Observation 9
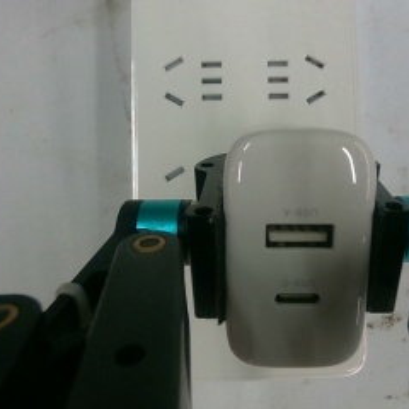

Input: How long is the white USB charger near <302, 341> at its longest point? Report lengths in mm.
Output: 57
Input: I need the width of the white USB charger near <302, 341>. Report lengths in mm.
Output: 32
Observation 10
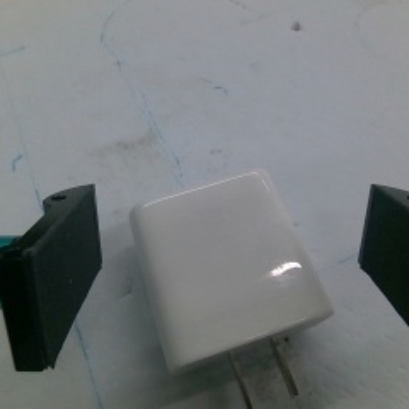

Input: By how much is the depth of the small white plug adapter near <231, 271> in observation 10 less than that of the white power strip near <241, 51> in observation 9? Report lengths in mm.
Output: 39
